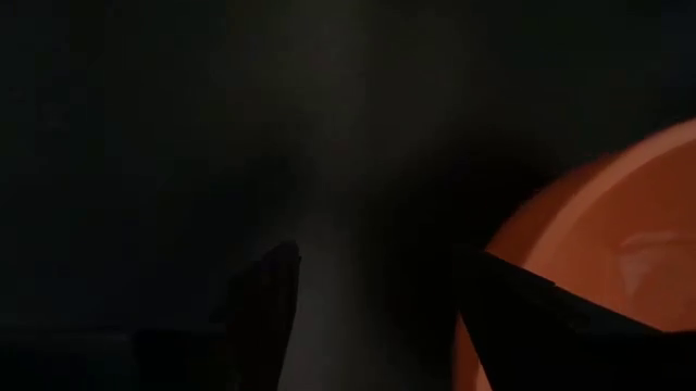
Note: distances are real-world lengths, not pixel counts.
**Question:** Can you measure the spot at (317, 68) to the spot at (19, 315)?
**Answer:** 19.3 centimeters

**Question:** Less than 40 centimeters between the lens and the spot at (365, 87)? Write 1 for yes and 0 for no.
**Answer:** 1

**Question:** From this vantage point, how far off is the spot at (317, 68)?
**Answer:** 19.3 centimeters

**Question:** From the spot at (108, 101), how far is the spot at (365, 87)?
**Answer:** 13.2 centimeters

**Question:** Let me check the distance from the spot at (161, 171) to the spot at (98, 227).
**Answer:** 4.1 centimeters

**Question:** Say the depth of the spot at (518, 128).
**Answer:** 22.6 centimeters

